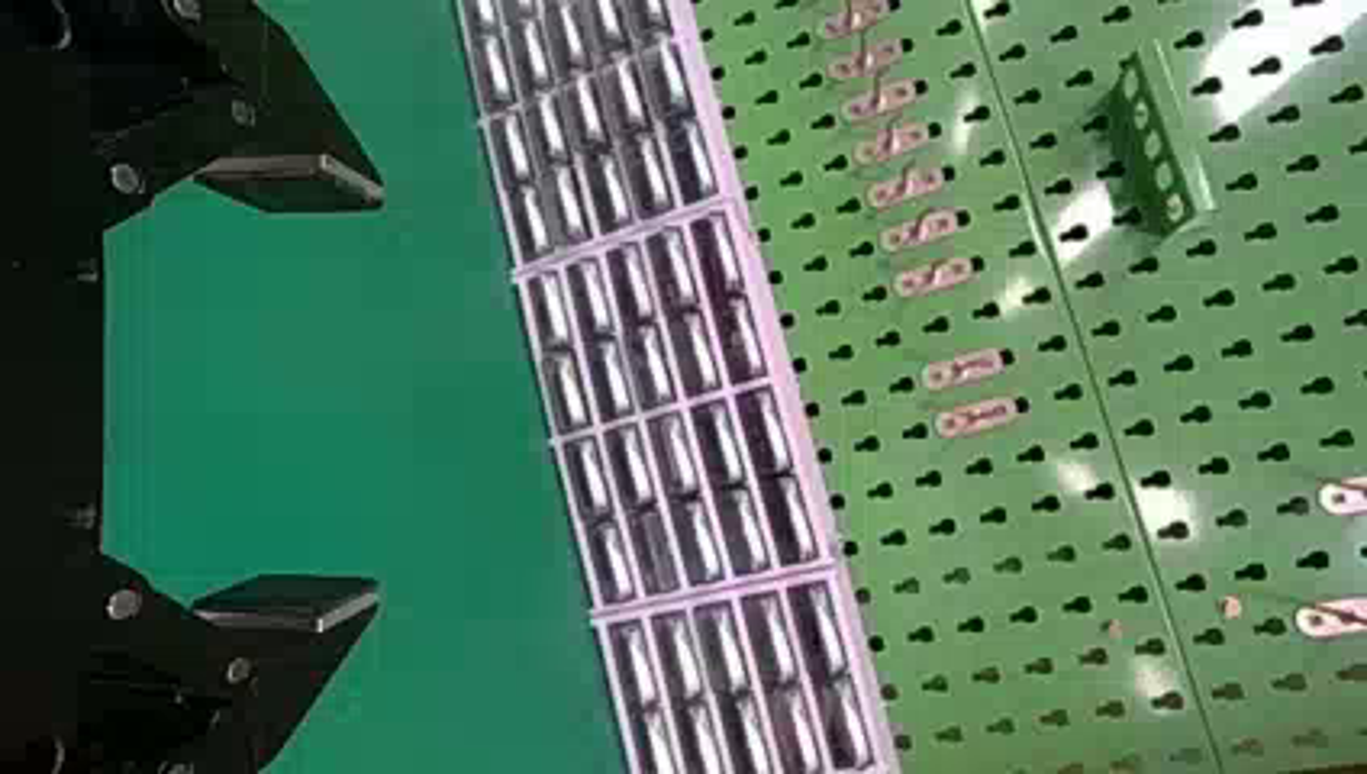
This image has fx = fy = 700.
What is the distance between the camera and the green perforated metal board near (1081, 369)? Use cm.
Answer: Around 67.3 centimeters.
